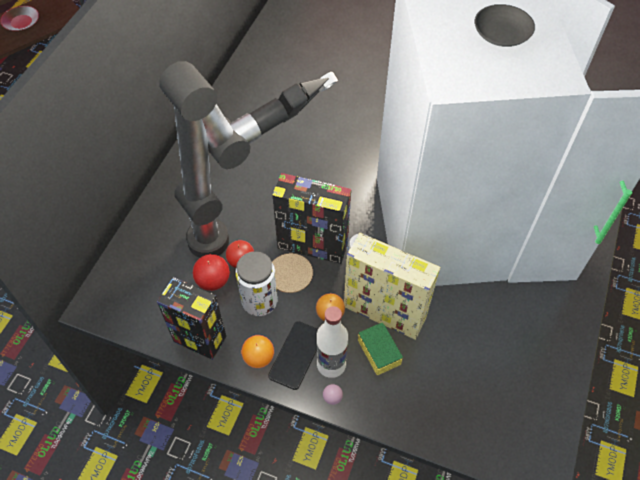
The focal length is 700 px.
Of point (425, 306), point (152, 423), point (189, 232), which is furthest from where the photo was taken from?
point (152, 423)

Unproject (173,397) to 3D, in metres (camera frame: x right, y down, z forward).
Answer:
(-0.443, 0.476, 2.106)

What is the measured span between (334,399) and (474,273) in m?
0.420

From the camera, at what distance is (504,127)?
112.6cm

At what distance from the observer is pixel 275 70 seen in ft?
6.328

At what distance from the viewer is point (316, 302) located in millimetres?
1534

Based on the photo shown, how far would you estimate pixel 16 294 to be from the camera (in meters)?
1.454

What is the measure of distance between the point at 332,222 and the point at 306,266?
0.166 meters

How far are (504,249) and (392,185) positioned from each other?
10.60 inches

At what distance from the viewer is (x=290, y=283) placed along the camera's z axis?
1.556 meters

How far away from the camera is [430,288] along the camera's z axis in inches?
51.77

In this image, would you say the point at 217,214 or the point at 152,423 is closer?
the point at 217,214

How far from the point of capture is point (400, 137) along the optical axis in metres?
1.346

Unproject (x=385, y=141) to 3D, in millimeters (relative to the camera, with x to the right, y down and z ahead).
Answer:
(145, -218, 1538)

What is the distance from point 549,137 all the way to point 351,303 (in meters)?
0.555

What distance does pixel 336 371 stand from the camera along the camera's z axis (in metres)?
1.415

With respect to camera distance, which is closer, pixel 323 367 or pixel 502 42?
pixel 502 42

